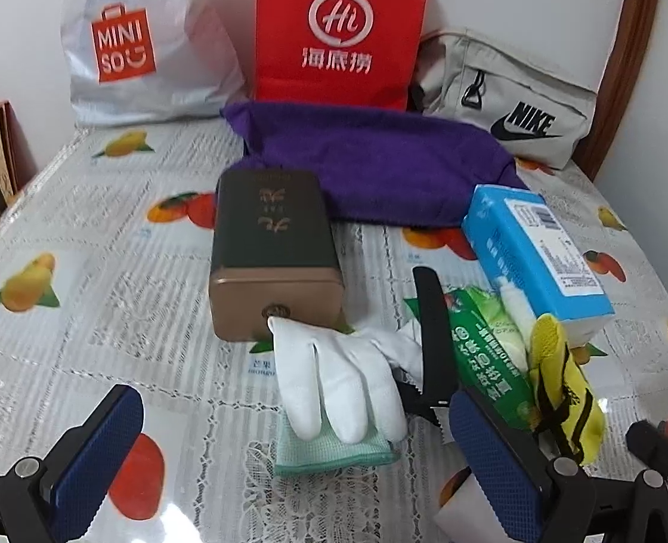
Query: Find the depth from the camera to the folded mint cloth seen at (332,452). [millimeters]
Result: 185
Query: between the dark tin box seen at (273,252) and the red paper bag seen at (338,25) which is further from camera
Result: red paper bag
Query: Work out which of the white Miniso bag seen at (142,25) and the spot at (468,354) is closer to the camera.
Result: spot at (468,354)
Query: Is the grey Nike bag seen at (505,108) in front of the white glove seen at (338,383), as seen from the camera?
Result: no
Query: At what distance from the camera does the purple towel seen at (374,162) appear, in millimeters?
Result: 425
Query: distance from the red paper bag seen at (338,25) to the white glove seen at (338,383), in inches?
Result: 17.6
